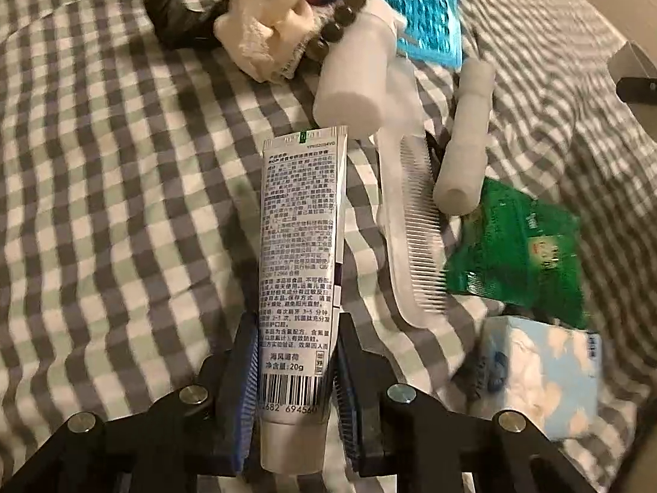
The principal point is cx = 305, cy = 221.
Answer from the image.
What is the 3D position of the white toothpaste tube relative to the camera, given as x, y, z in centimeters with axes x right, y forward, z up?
0.2, 11.8, 1.7

